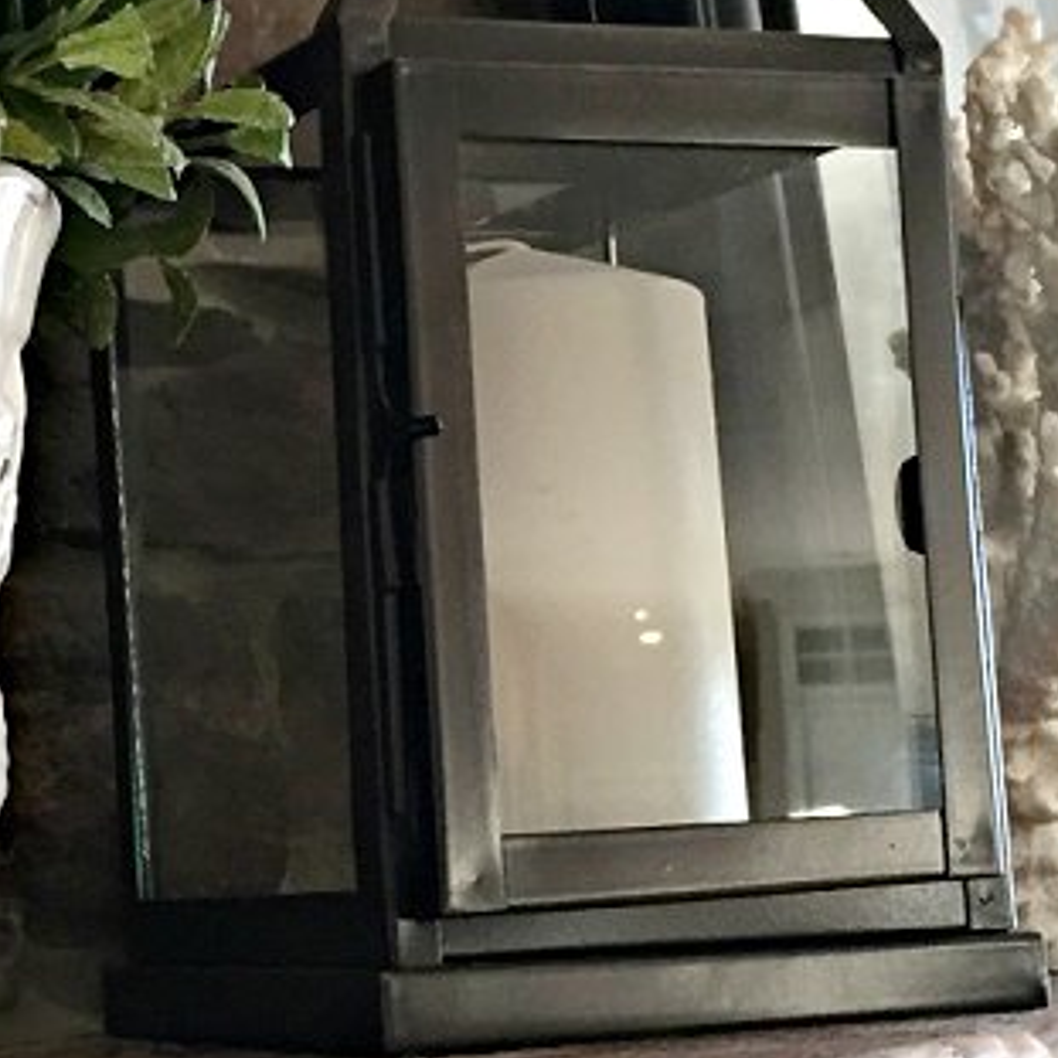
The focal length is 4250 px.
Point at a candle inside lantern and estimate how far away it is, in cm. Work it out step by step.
Position in the image: (600, 546)
Edge pixels: (573, 260), (634, 824)
Apparent size = √((634 − 573)² + (824 − 260)²) = 567 px
True size ≈ 13.3 cm
Depth = focal length × true size ÷ apparent size = 4250 × 13.3 ÷ 567 = 99.7 cm
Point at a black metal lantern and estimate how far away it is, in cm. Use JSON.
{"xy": [556, 464], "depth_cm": 99.3}
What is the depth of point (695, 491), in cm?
100.9
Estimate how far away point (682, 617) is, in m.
0.997
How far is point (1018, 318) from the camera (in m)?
1.193
